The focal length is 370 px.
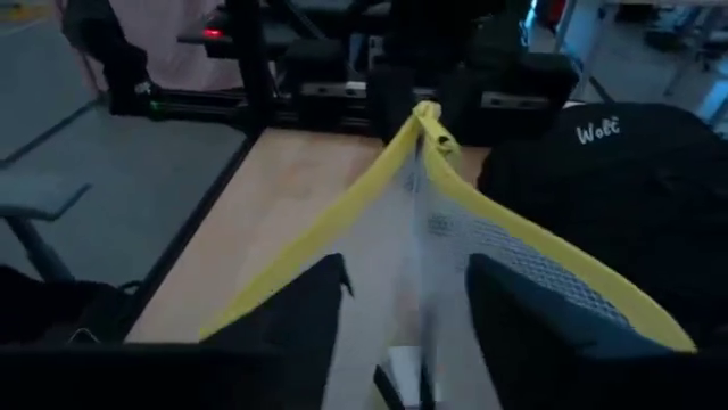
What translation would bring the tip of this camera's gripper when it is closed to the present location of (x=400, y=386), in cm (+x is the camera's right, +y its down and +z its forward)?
(1.8, 13.6, 20.5)

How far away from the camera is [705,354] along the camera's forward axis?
39 millimetres

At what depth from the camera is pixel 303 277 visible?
87mm

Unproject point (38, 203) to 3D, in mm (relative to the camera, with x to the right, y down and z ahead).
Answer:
(-578, -5, 641)

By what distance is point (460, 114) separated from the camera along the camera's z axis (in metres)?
0.238

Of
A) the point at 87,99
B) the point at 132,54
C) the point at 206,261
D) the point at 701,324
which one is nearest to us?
the point at 701,324

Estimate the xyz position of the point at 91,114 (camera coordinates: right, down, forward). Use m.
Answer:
(-1.664, -0.551, 2.204)

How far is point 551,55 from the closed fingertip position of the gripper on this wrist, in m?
0.207

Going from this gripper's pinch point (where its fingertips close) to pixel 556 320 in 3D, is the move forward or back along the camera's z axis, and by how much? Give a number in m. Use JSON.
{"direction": "back", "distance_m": 0.043}

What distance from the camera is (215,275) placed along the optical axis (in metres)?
0.397

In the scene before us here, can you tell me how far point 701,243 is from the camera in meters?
0.333

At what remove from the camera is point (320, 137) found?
59.8cm

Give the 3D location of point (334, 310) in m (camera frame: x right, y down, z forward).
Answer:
(-0.008, 0.026, 0.093)

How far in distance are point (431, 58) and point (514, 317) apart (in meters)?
0.209

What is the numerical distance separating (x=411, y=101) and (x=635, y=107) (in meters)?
0.329

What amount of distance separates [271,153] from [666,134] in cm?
49.4

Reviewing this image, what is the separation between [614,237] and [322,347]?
35.6 centimetres

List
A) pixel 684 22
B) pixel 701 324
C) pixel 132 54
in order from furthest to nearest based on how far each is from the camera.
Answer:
pixel 684 22
pixel 132 54
pixel 701 324

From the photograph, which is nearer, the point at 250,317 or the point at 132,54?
the point at 250,317

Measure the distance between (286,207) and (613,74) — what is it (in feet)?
10.897

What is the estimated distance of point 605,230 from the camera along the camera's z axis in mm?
346

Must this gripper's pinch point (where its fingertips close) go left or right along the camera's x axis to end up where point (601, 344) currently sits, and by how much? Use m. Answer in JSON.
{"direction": "right", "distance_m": 0.027}

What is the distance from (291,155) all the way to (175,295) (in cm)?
26.2

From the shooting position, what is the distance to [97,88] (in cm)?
230.4

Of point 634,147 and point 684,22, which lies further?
point 684,22

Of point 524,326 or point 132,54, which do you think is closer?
point 524,326

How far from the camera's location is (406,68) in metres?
0.239
